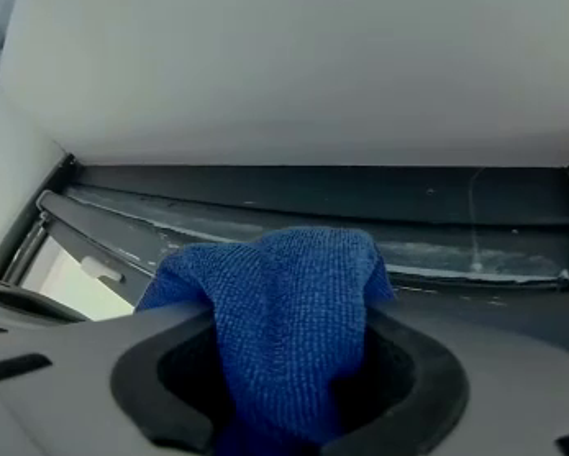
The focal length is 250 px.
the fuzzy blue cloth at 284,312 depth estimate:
7.7 centimetres
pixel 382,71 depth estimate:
11.9 centimetres
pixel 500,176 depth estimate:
14.7 centimetres
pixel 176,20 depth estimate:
12.2 centimetres
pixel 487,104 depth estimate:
11.1 centimetres
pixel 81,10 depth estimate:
12.3 centimetres
